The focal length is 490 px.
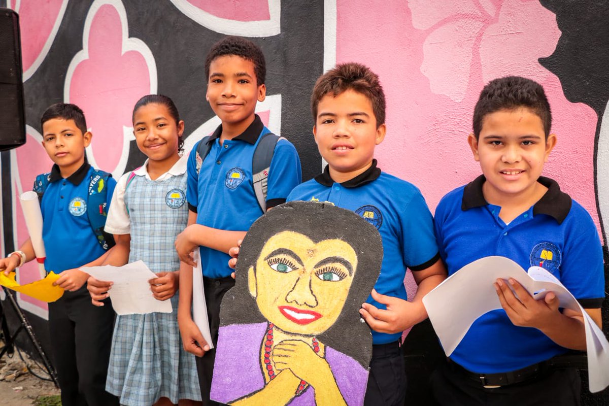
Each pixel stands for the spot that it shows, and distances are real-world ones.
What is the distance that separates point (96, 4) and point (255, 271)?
9.84 ft

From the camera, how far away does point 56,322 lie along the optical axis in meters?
2.47

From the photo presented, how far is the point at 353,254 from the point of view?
124cm

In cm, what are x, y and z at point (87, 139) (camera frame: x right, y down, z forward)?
(-118, -34, 266)

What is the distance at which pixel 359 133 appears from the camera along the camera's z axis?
1393mm

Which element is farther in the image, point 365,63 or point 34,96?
point 34,96

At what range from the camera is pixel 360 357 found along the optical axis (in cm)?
119

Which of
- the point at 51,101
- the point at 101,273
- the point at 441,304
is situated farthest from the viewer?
the point at 51,101

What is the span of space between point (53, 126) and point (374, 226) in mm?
2013

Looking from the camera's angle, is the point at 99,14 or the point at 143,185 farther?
the point at 99,14

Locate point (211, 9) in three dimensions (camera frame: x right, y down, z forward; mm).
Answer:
(-513, -1066, 2689)

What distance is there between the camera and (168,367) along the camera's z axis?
2.13 metres

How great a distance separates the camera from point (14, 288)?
2191 millimetres

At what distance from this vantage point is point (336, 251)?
4.11 feet

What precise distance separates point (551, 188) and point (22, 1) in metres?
4.52

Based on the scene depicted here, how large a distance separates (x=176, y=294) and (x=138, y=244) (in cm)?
27

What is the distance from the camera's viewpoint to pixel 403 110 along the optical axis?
1997mm

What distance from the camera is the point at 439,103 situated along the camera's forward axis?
6.22 ft

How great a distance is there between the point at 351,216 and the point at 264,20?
1574 millimetres

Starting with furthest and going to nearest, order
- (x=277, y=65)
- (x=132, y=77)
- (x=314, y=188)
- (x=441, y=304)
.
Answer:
(x=132, y=77) → (x=277, y=65) → (x=314, y=188) → (x=441, y=304)

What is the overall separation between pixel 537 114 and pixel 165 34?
2357 millimetres

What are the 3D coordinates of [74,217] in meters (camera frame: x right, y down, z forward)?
(-1.15, 0.07, 2.44)

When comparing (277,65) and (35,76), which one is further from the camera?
(35,76)
